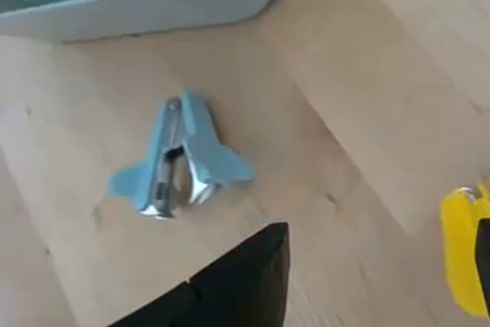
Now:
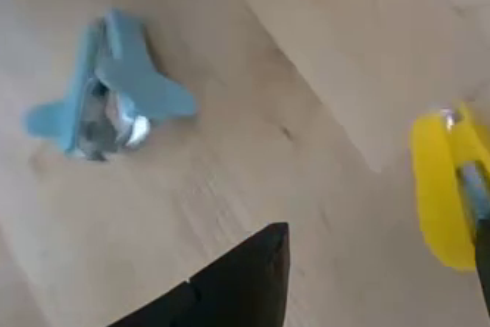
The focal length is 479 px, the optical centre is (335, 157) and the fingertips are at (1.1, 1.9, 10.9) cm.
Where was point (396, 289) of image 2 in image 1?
out of view
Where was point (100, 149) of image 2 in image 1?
[167, 207]
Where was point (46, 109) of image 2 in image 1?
[128, 173]
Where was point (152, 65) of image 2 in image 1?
[217, 138]
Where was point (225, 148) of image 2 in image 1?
[275, 209]
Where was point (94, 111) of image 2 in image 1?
[164, 175]
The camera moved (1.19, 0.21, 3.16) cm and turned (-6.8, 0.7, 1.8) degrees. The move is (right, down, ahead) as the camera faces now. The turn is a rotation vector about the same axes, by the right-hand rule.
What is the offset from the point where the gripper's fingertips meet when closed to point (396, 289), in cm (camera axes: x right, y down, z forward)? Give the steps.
Same point in image 1: out of view, so can't triangulate
Depth ≈ 14.2 cm
Right of the camera = (x - centre x) * depth / focal length = (396 - 335) * 14.2 / 479 = 1.8 cm
Down from the camera = (y - centre y) * depth / focal length = (289 - 157) * 14.2 / 479 = 3.9 cm
Offset = (right, down, depth) - fingertips = (1.8, 3.9, 14.2) - (1.1, 1.9, 10.9) = (0.7, 2.0, 3.3) cm
Between the fingers? no
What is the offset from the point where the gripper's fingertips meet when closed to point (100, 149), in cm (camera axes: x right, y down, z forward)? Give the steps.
Same point in image 1: (167, 207)
Lens distortion: small
Without the rotation = (167, 207) rotated by (6.8, -0.7, -1.8) degrees = (162, 155)
Parallax in x = 162 - 100 = 62 px
Pixels from centre = 162 - 335 = -173 px
Depth = (focal length * move right - pixels from centre * move ahead) / parallax = (479 * 1.19 - (-173) * 3.16) / 62 = (570.01 - (-546.68)) / 62 = 1116.69 / 62 = 18.0 cm
Right of the camera = (x - centre x) * depth / focal length = (100 - 335) * 18.0 / 479 = -8.8 cm
Down from the camera = (y - centre y) * depth / focal length = (149 - 157) * 18.0 / 479 = -0.3 cm
Offset = (right, down, depth) - fingertips = (-8.8, -0.3, 18.0) - (1.1, 1.9, 10.9) = (-9.9, -2.2, 7.1) cm
Between the fingers? no
